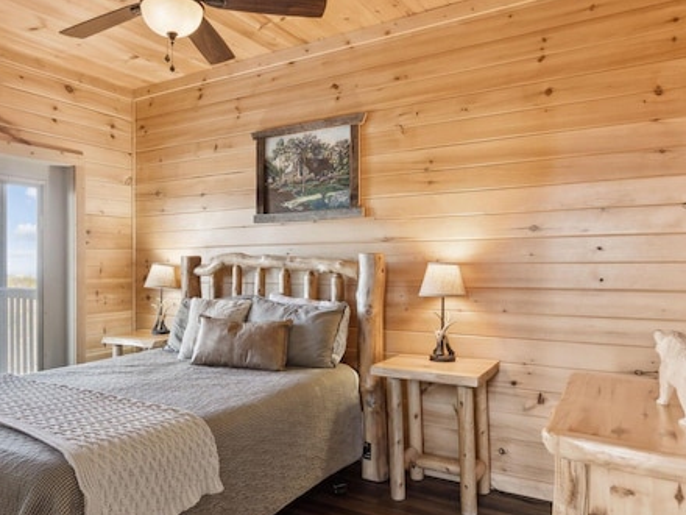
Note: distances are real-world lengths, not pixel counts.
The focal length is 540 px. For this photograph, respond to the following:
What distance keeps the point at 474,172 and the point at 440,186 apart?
0.69ft

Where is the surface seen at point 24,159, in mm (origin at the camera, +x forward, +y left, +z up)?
(3704, 2295, 702)

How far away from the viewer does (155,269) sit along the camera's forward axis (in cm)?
409

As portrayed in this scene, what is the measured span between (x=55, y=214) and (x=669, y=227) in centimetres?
395

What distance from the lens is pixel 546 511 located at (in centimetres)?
279

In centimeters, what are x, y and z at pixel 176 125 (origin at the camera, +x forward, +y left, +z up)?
(425, 134, 106)

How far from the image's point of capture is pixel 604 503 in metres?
1.14

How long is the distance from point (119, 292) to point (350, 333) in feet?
6.95

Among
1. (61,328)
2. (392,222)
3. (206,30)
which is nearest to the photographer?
(206,30)

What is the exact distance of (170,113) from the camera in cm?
428

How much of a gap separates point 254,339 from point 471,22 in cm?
217

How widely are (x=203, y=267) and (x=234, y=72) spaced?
1.46 m

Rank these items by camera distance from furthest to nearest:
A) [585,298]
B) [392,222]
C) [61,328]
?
[61,328] > [392,222] > [585,298]

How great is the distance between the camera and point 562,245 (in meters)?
2.89

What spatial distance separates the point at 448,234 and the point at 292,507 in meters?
1.73

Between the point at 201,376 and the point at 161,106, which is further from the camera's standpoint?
the point at 161,106

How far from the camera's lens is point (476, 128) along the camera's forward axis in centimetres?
312

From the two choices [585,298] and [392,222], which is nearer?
[585,298]

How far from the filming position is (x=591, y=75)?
9.35ft

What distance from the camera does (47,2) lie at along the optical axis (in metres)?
3.00

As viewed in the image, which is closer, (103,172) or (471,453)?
(471,453)

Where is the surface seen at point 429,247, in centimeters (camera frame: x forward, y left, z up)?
(324, -50, 6)

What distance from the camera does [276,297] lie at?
11.5 ft
